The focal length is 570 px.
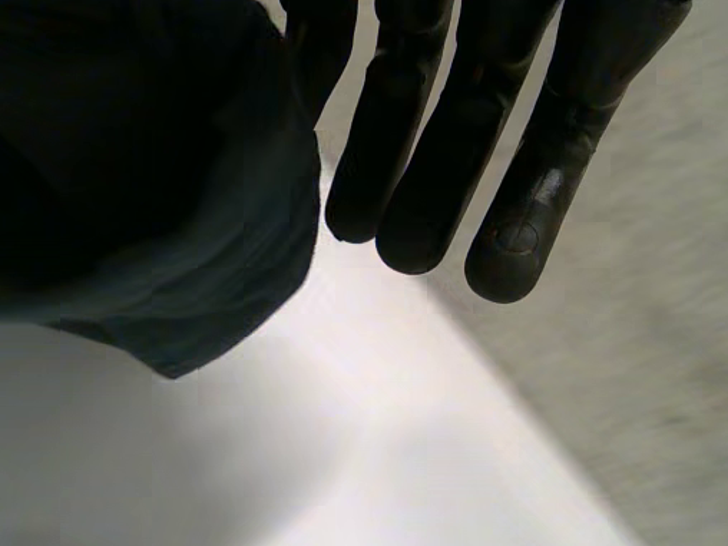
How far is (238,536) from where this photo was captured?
194 mm

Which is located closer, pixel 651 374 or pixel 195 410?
pixel 195 410

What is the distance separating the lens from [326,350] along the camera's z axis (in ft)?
1.088

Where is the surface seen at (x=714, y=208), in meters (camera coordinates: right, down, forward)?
(0.319, -0.059, 0.532)

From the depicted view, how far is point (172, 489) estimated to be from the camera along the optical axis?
188 millimetres

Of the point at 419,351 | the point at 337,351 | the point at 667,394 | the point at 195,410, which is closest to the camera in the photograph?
the point at 195,410

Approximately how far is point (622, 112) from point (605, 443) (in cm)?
32.6

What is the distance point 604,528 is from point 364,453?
30.6 cm

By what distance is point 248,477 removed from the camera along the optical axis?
0.217m

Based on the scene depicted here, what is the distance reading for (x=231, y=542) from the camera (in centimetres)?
19.0

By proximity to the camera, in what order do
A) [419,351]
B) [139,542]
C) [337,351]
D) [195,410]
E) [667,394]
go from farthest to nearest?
[667,394] → [419,351] → [337,351] → [195,410] → [139,542]

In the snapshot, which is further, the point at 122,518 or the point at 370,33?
the point at 370,33

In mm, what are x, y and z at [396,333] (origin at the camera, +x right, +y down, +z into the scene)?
(24, 46, 434)

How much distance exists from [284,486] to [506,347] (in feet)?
1.401

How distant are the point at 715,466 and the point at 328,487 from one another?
0.457 m

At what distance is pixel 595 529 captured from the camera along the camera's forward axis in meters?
0.464

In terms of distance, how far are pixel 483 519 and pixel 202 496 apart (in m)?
0.197

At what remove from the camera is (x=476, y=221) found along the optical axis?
62.3cm

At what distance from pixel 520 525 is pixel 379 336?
15.3 centimetres

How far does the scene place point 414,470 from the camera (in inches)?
12.25

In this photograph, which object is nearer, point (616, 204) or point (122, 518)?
point (122, 518)

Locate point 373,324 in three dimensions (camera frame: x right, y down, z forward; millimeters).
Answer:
(6, 38, 413)

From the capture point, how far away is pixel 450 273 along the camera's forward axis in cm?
63.6
